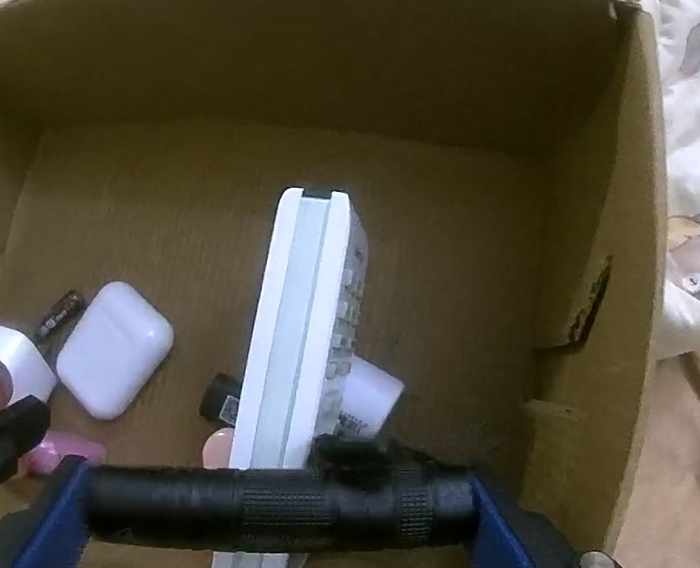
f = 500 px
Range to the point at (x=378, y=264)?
~19.8 cm.
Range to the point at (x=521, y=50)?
~13.0 cm.
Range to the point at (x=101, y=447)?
~19.0 cm.
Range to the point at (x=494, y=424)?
~17.5 cm.
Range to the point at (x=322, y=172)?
~21.0 cm.
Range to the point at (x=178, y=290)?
~20.8 cm.
